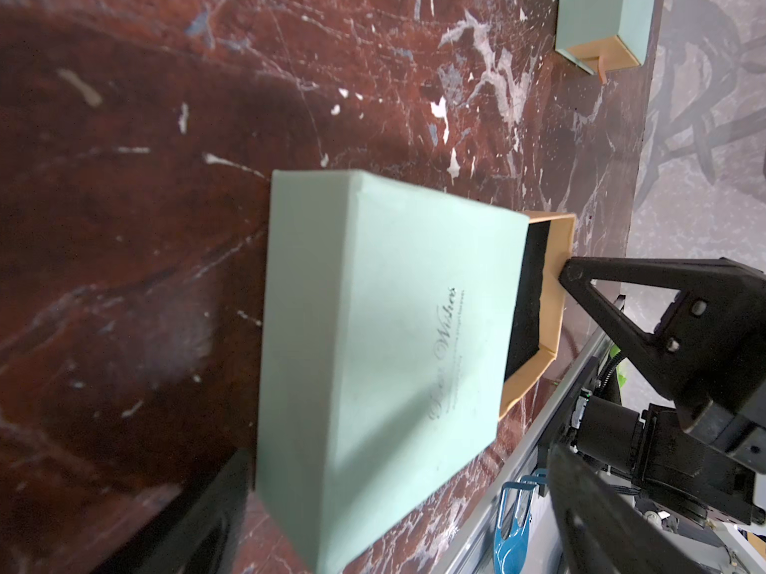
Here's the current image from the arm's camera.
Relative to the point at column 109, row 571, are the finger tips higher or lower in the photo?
higher
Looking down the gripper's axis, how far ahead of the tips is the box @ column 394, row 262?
1.2 cm
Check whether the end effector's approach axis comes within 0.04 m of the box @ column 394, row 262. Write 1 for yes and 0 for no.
0
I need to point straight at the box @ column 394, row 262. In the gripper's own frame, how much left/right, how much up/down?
left 0.1 cm / up 5.4 cm
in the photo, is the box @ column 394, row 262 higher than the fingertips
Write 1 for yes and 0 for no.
1
